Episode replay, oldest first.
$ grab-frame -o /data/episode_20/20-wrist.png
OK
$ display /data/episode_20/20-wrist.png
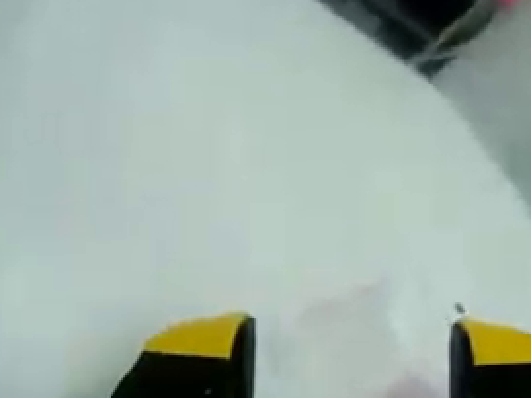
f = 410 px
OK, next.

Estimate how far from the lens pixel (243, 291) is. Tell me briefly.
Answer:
Maybe 16.7 cm.
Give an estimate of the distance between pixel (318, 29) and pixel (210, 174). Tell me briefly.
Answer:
It's about 37.1 cm.
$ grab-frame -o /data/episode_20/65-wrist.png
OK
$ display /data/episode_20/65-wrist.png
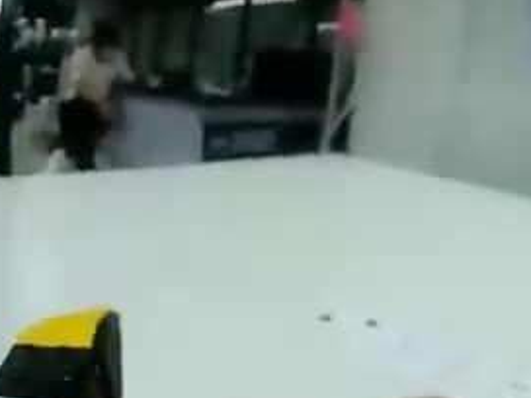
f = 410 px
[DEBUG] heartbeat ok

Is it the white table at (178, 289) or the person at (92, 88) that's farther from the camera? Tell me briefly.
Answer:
The person is deeper.
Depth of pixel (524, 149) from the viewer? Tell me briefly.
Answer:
Roughly 210.1 cm from the viewpoint.
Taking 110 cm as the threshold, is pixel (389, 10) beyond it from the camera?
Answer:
Yes
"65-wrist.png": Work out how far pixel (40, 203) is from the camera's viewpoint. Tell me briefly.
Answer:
It's 47.2 cm away.
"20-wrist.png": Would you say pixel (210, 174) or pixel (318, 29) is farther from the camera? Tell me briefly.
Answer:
pixel (318, 29)
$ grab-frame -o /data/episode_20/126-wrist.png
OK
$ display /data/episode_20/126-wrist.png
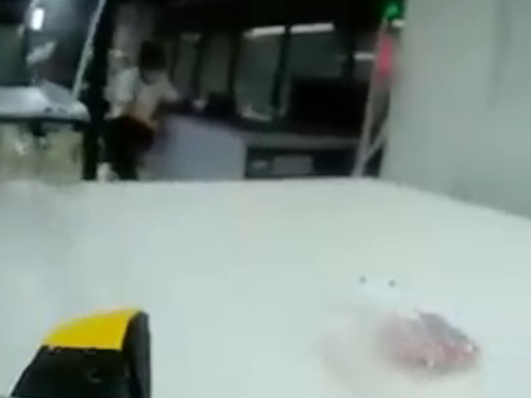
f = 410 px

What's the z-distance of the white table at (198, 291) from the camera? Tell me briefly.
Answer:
Maybe 39.5 cm.
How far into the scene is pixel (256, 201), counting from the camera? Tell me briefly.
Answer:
I'd estimate 76.3 cm.
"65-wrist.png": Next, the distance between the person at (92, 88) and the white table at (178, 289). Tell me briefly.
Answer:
That's roughly 276.0 cm.
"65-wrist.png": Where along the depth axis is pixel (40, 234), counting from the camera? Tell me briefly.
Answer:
38.8 cm or so.
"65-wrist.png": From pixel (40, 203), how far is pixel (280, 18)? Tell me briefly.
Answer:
I'd say 342.6 cm.
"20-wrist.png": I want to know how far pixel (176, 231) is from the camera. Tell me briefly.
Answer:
16.4 cm.
